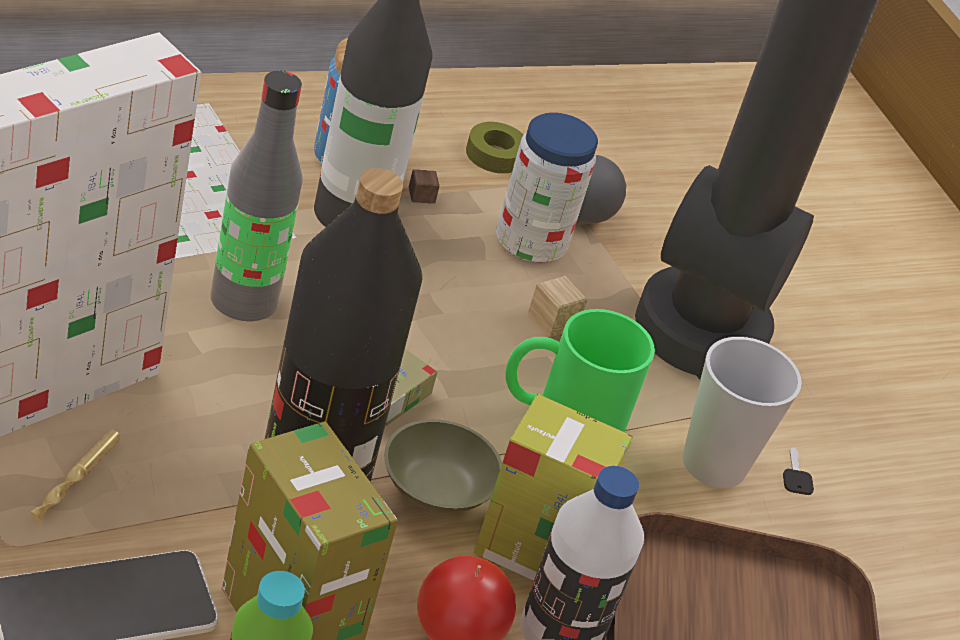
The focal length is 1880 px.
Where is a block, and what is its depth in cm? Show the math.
Position in the image: (555, 304)
Opposite edges: (536, 322), (573, 284)
Size in pixels = sqrt((573 - 536)**2 + (322 - 284)**2) = 53 px
Actual size ~ 4.8 cm
Distance from the camera = focal length * actual size / size in pixels = 1880 * 4.8 / 53 = 170.3 cm
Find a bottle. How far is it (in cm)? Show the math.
Position in the image: (586, 562)
Opposite edges: (547, 543), (630, 574)
Size in pixels = sqrt((630 - 547)**2 + (574 - 543)**2) = 89 px
Actual size ~ 6.4 cm
Distance from the camera = focal length * actual size / size in pixels = 1880 * 6.4 / 89 = 135.2 cm
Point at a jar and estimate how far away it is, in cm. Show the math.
Position in the image: (547, 187)
Opposite edges: (525, 259), (568, 115)
Size in pixels = sqrt((568 - 525)**2 + (259 - 115)**2) = 150 px
Actual size ~ 14.0 cm
Distance from the camera = focal length * actual size / size in pixels = 1880 * 14.0 / 150 = 175.5 cm
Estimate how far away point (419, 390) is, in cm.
157.2
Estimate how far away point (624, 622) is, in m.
1.452
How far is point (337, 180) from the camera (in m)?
1.698
